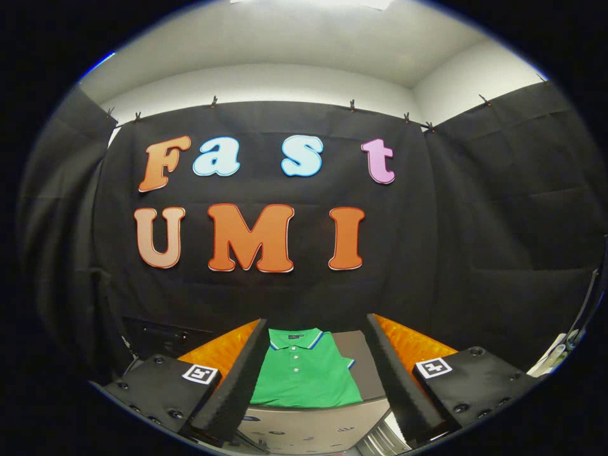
How far off is point column 475, row 215 from whoever took this picture in inches? Round it.

34 inches

For my depth test, please say which of point column 358, row 147 and point column 277, row 304 is the farther object.

point column 358, row 147

What distance separates point column 337, row 225 from the camera in inches? Round it.

39 inches

distance from camera to point column 233, row 175 in inches? Round it.

38 inches

Point column 244, row 158 closer than 30 inches to the lens? Write 1 for yes and 0 for no.

0

distance camera point column 282, row 119
Answer in inches. Round it.

43 inches

